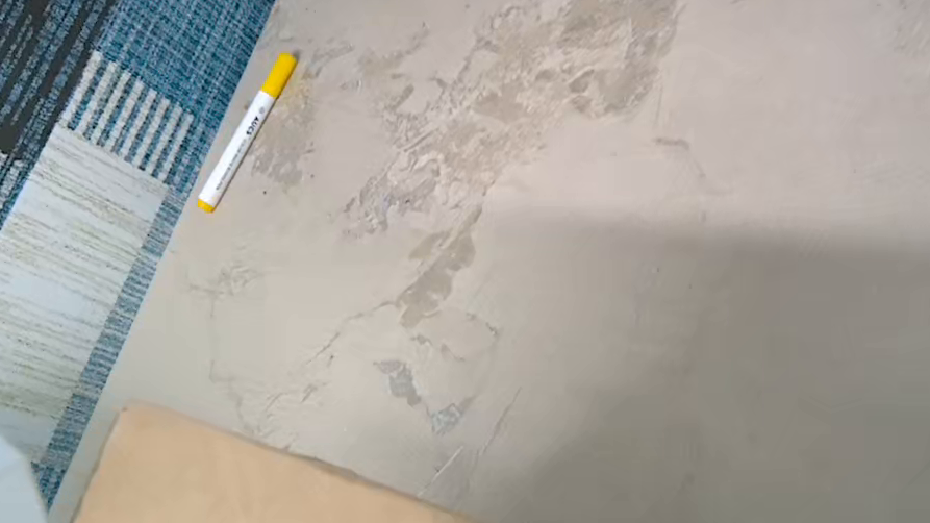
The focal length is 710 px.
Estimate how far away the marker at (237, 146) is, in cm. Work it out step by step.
Physical size ≈ 13.8 cm
Opposite edges: (202, 210), (290, 54)
Size in pixels = sqrt((290 - 202)^2 + (210 - 54)^2) = 179 px
Distance from the camera = focal length * physical size / size in pixels = 710 * 13.8 / 179 = 54.7 cm
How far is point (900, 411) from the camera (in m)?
0.230
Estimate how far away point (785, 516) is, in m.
0.239
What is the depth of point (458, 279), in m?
0.376
